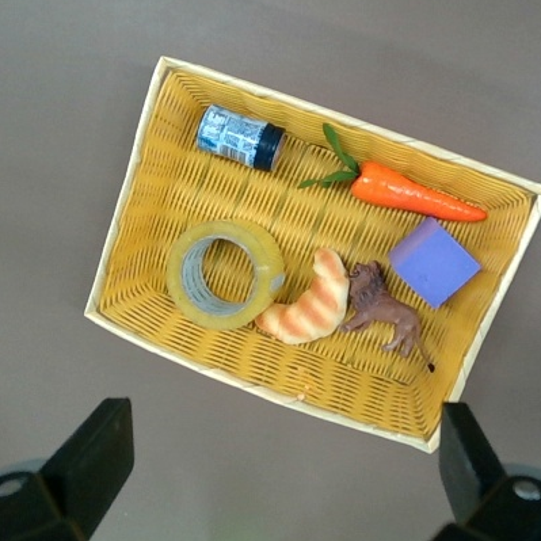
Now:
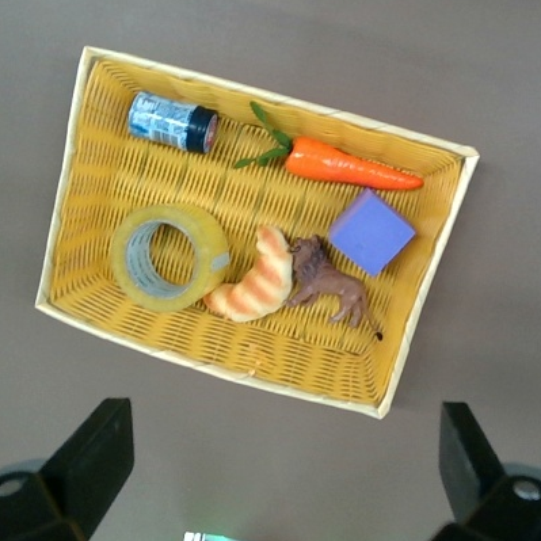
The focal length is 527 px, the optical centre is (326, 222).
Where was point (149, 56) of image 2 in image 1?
[219, 69]
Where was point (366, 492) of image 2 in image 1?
[401, 525]
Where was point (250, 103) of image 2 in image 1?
[322, 125]
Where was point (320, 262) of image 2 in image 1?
[378, 289]
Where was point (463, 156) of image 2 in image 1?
[534, 193]
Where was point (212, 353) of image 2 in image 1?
[260, 374]
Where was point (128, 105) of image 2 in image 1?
[195, 117]
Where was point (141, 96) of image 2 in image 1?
[212, 110]
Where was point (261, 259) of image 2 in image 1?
[318, 282]
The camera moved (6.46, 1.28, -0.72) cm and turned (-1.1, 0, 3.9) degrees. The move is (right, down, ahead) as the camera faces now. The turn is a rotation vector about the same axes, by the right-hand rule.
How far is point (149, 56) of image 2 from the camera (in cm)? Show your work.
Match in image 1: (219, 69)
Lens distortion: small
Corrected for the turn = (219, 69) rotated by (1.1, 0, -3.9) degrees = (208, 66)
Parallax in x = 208 - 149 = 59 px
Pixels from centre = 208 - 326 = -118 px
Depth = (focal length * move right - pixels from centre * move ahead) / parallax = (527 * 6.46 - (-118) * (-0.72)) / 59 = (3404.42 - 84.96) / 59 = 3319.46 / 59 = 56.3 cm
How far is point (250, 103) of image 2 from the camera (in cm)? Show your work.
Match in image 1: (322, 125)
Lens distortion: small
Corrected for the turn = (322, 125) rotated by (1.1, 0, -3.9) degrees = (315, 115)
Parallax in x = 315 - 250 = 65 px
Pixels from centre = 315 - 326 = -11 px
Depth = (focal length * move right - pixels from centre * move ahead) / parallax = (527 * 6.46 - (-11) * (-0.72)) / 65 = (3404.42 - 7.92) / 65 = 3396.5 / 65 = 52.3 cm
